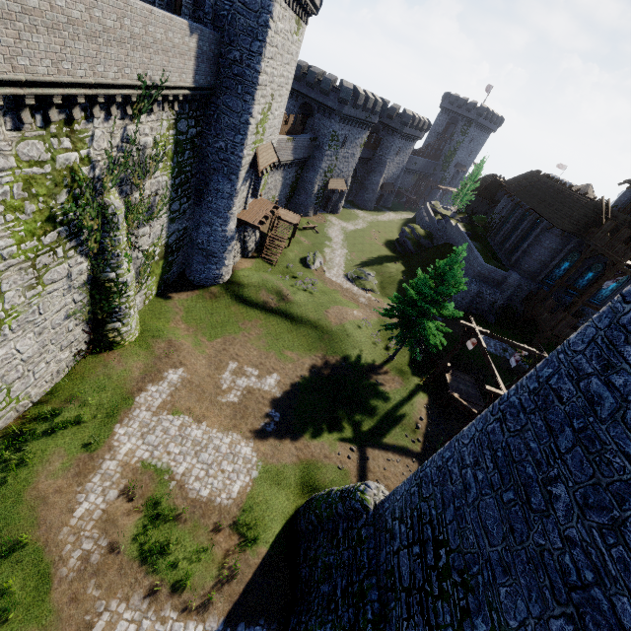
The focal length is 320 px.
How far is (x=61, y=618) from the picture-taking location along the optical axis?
1023 cm

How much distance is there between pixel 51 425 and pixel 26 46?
1423 cm

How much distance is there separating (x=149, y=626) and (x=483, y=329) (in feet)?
75.4

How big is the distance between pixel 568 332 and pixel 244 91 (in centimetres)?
3450

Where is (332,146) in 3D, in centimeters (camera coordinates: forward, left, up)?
(4356, -238, 2335)

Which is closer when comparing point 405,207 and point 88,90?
point 88,90

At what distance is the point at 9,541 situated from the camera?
11.2 meters

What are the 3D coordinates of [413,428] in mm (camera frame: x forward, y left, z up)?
(22062, -6860, -7894)

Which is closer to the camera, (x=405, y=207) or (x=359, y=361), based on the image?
(x=359, y=361)

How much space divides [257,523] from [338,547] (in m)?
4.44

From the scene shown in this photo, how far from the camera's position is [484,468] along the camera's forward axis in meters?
7.36

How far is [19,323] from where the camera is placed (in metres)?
12.4

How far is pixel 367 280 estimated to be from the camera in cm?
3800

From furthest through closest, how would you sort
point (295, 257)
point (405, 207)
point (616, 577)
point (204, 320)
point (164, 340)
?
point (405, 207) → point (295, 257) → point (204, 320) → point (164, 340) → point (616, 577)

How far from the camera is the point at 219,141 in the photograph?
21219 millimetres

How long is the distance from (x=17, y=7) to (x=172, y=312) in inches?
685

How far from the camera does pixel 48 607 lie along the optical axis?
1033cm

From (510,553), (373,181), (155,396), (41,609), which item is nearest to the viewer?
(510,553)

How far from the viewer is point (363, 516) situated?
37.8 feet

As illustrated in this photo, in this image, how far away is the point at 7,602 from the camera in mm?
10125

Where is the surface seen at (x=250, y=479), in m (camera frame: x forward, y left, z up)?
(15.91, 3.26, -8.28)

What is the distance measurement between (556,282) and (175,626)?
38.4 meters
